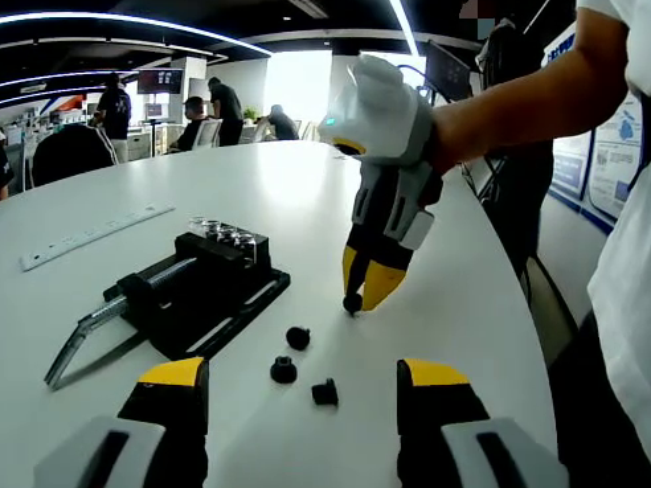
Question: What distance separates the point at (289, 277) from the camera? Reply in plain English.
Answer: Maybe 292 mm.

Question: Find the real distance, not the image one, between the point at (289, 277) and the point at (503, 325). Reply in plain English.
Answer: Roughly 243 mm in a straight line.

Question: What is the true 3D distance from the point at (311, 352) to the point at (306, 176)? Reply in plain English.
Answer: Around 664 mm, point to point.

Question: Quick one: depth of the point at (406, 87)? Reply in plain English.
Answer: 180 mm, roughly.

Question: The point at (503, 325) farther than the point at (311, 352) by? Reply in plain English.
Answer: The point at (503, 325) is farther by 38 mm.

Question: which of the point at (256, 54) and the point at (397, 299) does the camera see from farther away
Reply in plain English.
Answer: My answer is the point at (256, 54).

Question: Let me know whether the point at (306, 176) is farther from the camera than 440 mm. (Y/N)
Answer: Y

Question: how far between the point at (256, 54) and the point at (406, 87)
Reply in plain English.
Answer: 6384 mm or so.

